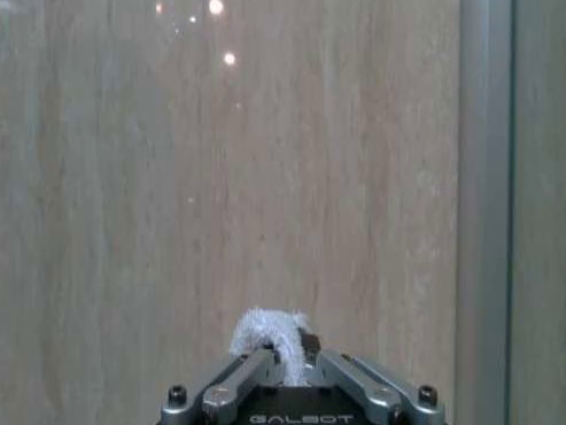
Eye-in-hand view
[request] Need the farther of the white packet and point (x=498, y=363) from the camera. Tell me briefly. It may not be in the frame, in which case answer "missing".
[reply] missing
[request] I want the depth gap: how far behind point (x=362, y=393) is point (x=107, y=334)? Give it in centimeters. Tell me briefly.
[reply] It's 22.8 centimeters farther away.
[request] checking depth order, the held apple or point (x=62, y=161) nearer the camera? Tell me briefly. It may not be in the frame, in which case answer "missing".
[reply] missing
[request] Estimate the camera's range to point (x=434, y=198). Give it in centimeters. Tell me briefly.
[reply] Around 38.3 centimeters.
